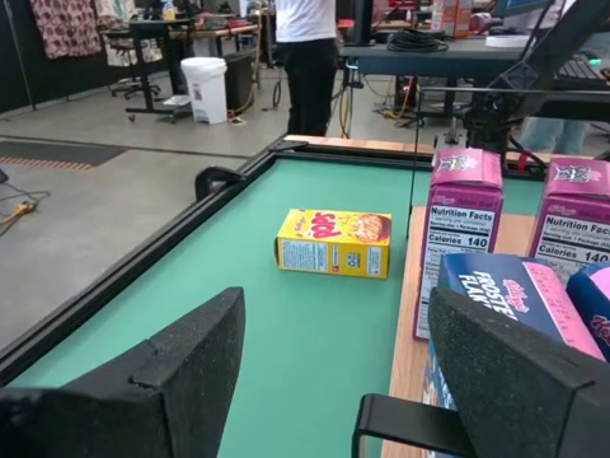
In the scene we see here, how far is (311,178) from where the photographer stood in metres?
0.675

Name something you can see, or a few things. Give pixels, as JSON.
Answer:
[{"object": "person", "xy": [304, 51]}]

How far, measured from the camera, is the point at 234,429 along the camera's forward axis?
294 mm

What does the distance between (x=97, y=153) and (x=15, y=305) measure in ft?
5.390

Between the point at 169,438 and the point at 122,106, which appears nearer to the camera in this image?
the point at 169,438

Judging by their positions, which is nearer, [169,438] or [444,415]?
[169,438]

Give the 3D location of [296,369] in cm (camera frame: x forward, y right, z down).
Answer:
(34.0, -0.7, 11.6)

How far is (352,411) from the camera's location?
0.996 ft

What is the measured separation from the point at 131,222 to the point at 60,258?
14.55 inches

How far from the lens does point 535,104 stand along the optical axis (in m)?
0.573

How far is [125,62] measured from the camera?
12.408 feet

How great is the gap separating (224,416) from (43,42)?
4609 mm

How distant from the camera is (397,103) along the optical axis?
3.417m

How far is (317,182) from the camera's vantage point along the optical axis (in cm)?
65.9

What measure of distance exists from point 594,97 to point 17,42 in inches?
170.31

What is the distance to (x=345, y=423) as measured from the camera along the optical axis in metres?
0.296

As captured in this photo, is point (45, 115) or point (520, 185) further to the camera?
point (45, 115)

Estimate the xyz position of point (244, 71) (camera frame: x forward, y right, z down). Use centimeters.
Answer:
(353.1, -51.9, -134.6)
